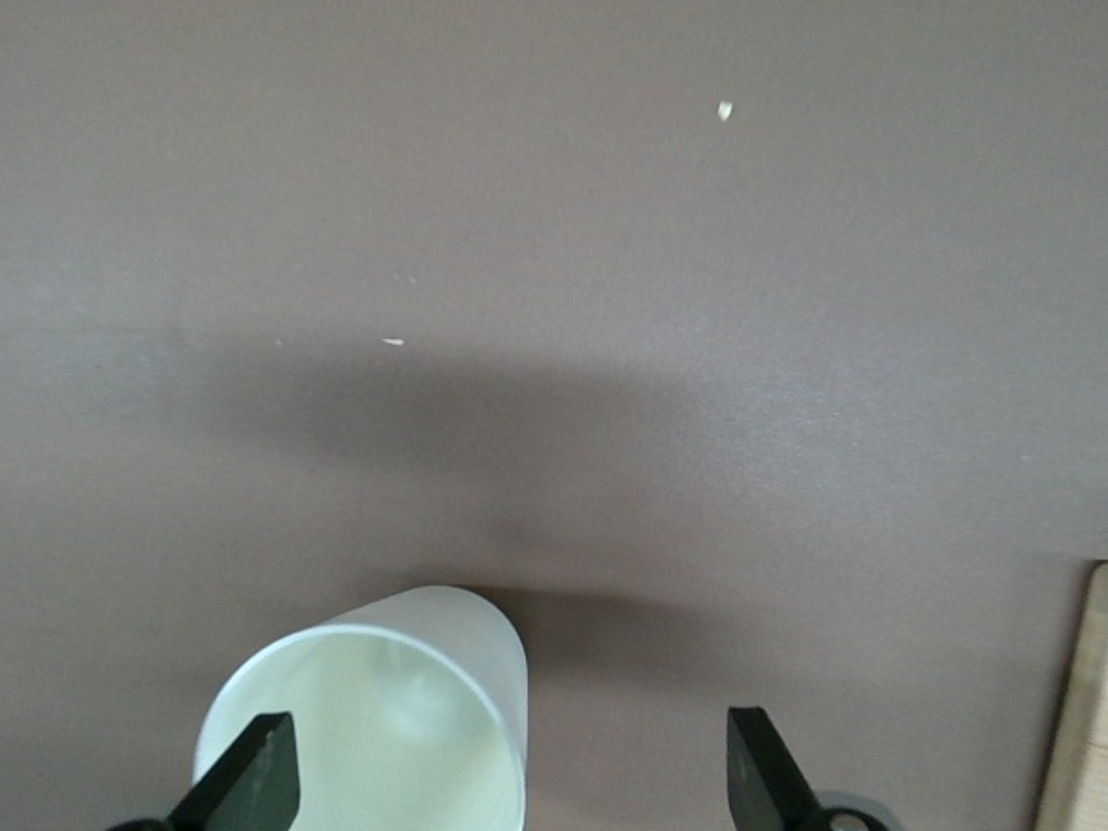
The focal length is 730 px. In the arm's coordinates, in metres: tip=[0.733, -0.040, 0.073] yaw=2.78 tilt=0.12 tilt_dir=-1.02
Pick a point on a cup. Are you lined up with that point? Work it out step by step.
Cup: at (402, 692)
Where the gripper would land: (512, 720)
Gap right in the picture ≈ -0.049 m
Gap up in the picture ≈ -0.022 m (measured in the arm's xy plane; from this camera angle, the point appears above the landing spot)
Picture right, in the arm's axes = (cos(yaw), sin(yaw)) = (cos(2.78), sin(2.78)) = (-0.935, 0.354)
Picture up, in the arm's axes = (-sin(yaw), cos(yaw)) = (-0.354, -0.935)
Move = gap right × picture right + gap up × picture up = -0.049 × (-0.935, 0.354) + (-0.022) × (-0.354, -0.935) = (0.054, 0.003) m
Goal = tip + move = (0.733, -0.040) + (0.054, 0.003) = (0.787, -0.037) m
Length of the move = √(0.054² + 0.003²) = 0.054 m
Lined up (within 0.02 m)? 0.054 ≥ 0.02, so no
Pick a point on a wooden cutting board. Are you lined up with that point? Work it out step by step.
Wooden cutting board: at (1097, 814)
Where the gripper would land: (512, 720)
Gap right in the picture ≈ 0.164 m
Gap up in the picture ≈ -0.050 m
Picture right, in the arm's axes = (cos(yaw), sin(yaw)) = (cos(2.78), sin(2.78)) = (-0.935, 0.354)
Picture up, in the arm's axes = (-sin(yaw), cos(yaw)) = (-0.354, -0.935)
Move = gap right × picture right + gap up × picture up = 0.164 × (-0.935, 0.354) + (-0.050) × (-0.354, -0.935) = (-0.136, 0.105) m
Goal = tip + move = (0.733, -0.040) + (-0.136, 0.105) = (0.597, 0.065) m
Length of the move = √((-0.136)² + 0.105²) = 0.172 m
Lined up (within 0.02 m)? 0.172 ≥ 0.02, so no
